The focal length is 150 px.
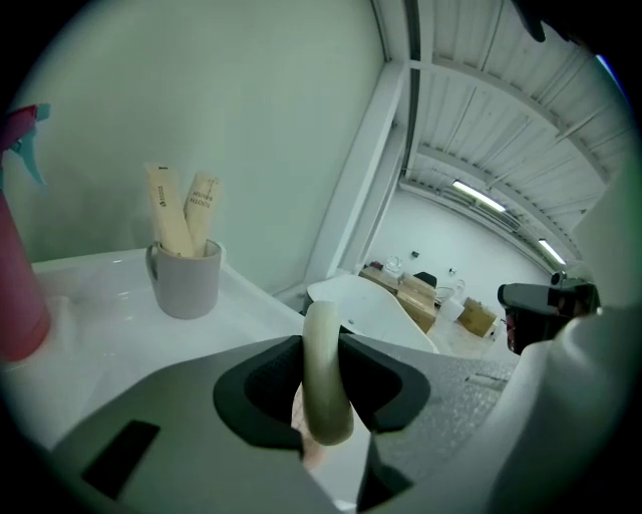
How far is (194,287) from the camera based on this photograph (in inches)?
6.02

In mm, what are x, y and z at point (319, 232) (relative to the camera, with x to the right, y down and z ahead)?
(-18, -178, 1062)

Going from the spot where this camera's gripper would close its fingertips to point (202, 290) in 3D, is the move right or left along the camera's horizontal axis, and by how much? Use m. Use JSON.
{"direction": "left", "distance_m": 0.163}

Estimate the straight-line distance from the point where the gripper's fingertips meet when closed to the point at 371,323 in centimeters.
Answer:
149.7

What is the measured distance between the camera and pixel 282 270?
829mm

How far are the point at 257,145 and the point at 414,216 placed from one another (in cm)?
413.4

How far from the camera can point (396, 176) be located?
256.9cm

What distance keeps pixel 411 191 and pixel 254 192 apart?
4.217m

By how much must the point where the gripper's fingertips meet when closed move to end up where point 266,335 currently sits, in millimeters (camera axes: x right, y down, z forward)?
(-83, 53, 75)

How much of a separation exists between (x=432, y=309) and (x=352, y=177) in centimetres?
181.8

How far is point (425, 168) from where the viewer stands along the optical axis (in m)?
2.761

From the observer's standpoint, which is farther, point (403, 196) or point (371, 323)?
point (403, 196)

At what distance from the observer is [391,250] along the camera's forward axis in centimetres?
374.3

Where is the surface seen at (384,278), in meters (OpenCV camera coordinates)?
(0.809, 0.273, 1.859)

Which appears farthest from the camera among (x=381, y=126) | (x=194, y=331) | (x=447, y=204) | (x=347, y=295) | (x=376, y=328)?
(x=447, y=204)

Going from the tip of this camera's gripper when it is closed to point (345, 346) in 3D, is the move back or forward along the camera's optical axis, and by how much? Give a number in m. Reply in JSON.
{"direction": "back", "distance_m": 0.024}

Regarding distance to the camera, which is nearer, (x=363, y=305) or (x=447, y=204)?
(x=363, y=305)

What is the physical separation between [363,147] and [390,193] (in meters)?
1.897

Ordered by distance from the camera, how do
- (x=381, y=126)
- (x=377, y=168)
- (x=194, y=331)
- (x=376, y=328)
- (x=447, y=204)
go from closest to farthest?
(x=194, y=331)
(x=381, y=126)
(x=376, y=328)
(x=377, y=168)
(x=447, y=204)

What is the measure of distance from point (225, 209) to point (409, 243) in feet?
13.476

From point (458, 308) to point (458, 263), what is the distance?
3.857ft

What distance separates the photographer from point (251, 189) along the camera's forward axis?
0.450 metres

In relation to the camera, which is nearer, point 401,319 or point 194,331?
point 194,331

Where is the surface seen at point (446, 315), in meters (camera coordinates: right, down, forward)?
(3.198, 1.496, 3.086)

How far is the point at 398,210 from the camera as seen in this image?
361.5 cm

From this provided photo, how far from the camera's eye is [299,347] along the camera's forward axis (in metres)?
0.093

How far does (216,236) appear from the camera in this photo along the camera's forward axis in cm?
40.3
